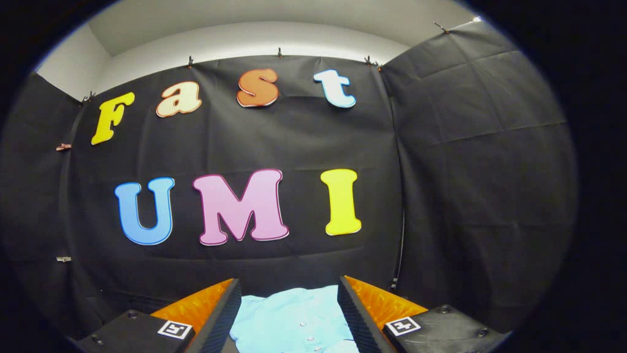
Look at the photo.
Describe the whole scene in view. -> A gripper with two orange-sided fingers points toward a wall draped in black cloth, where colourful letters spell "Fast UMI". A piece of light blue fabric lies between the fingers, and a pale wall shows above the cloth.
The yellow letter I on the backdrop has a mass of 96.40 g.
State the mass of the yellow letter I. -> 96.40 g
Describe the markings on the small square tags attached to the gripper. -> They have black-and-white blocky patterns, like printed fiducial markers.
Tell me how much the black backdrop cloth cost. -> I can't tell the cloth's price from the photo.
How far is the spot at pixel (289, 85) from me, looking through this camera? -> It's about 90.1 centimetres away.
